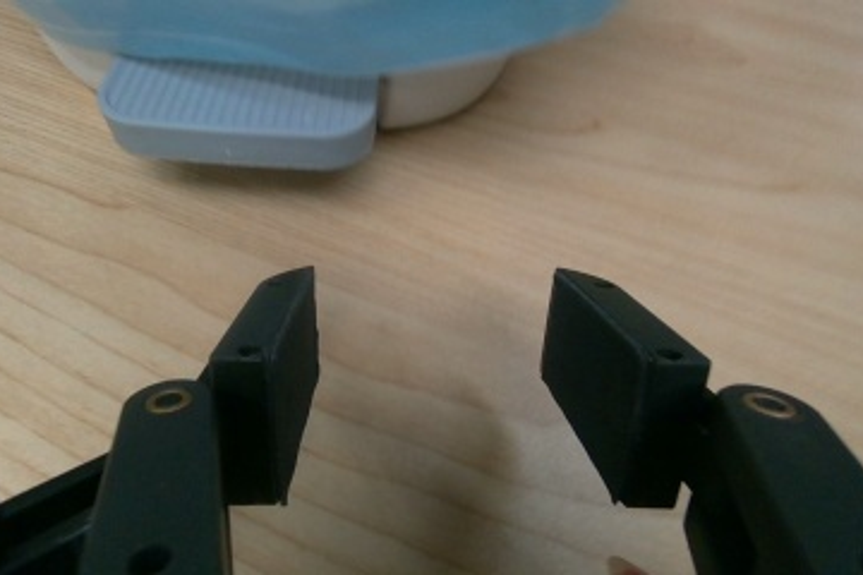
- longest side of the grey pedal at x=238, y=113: 6 centimeters
